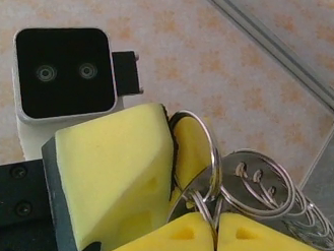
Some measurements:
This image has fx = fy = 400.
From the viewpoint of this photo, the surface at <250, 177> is 11 cm away.
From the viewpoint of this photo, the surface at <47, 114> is 18 cm away.
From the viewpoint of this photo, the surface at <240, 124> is 84 cm away.
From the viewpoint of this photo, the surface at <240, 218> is 9 cm away.
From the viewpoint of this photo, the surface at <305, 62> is 84 cm away.
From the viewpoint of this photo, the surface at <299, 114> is 87 cm away.
